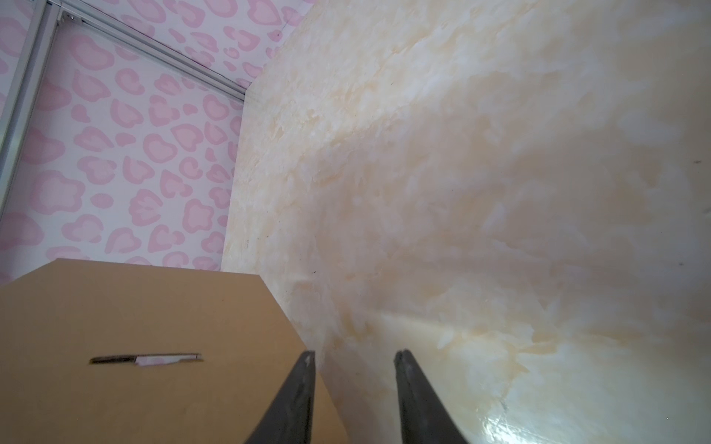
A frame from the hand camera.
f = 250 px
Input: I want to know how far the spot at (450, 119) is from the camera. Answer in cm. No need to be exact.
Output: 23 cm.
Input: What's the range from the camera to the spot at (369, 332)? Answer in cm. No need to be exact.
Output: 26 cm.
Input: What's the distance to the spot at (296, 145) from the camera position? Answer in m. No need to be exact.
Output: 0.44 m.
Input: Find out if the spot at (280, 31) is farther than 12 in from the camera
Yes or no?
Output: Yes.
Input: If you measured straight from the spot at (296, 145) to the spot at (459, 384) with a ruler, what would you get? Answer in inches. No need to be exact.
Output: 16 in.
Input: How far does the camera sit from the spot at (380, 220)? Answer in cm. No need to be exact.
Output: 27 cm.
